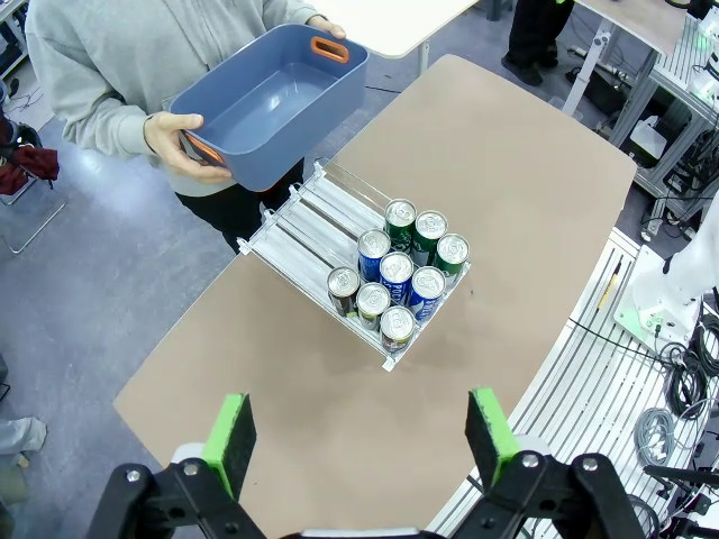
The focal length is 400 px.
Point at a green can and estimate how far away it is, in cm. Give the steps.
Pixel: (400, 213)
Edges: (385, 226), (413, 226)
Apparent span = 413 - 385 = 28 px
True span ≈ 4.5 cm
Distance from the camera = focal length × true span / apparent span = 400 × 4.5 / 28 = 64.3 cm
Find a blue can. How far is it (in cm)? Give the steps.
Pixel: (428, 281)
Edges: (411, 292), (442, 297)
Apparent span = √((442 - 411)² + (297 - 292)²) = 31 px
True span ≈ 4.7 cm
Distance from the camera = focal length × true span / apparent span = 400 × 4.7 / 31 = 60.6 cm
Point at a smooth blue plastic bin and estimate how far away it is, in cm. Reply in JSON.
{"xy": [275, 98], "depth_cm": 64.6}
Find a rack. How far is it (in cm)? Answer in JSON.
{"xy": [306, 238], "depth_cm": 78.3}
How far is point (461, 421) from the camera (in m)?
0.651
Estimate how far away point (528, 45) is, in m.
1.921
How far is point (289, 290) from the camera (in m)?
0.750
